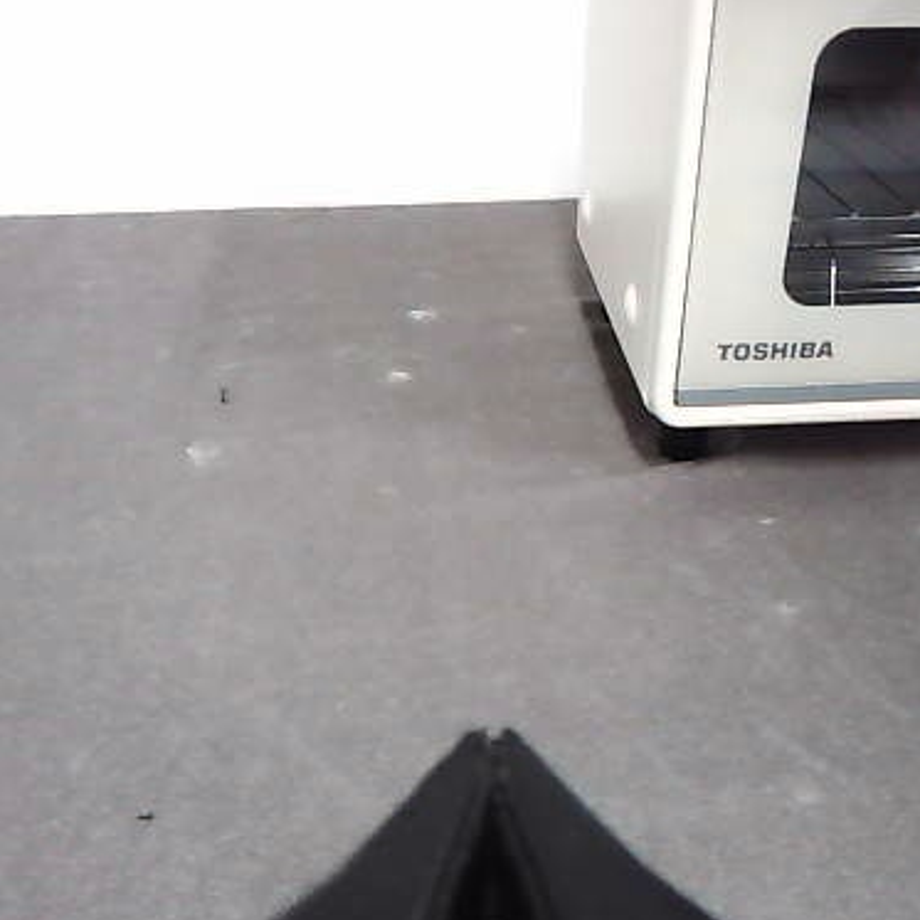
**Question:** Calculate the gripper-frame translation, excluding approach, that aligns the gripper with the oven located at (916,319). Tell me briefly.
**Answer:** Roughly 0.146 m right and 0.007 m up.

**Question:** If the hand keeps moving straight where it points, how far until the fingertips are level with the oven located at (916,319)? Tell me briefly.
**Answer:** Roughly 0.286 m.

